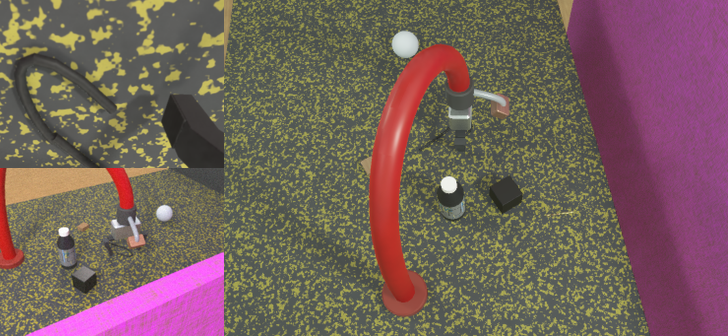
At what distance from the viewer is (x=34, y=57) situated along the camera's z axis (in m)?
0.105

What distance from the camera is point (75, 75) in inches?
4.51

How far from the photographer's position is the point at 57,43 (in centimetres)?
10.9

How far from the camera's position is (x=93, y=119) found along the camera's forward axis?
0.140 m

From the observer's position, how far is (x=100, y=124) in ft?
0.468

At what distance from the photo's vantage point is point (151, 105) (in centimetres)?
13.9

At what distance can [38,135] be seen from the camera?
0.465ft

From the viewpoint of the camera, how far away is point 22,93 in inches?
4.52

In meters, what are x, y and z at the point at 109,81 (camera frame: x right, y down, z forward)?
(-0.001, -0.001, 0.125)

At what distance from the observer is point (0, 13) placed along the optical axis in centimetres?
9.6
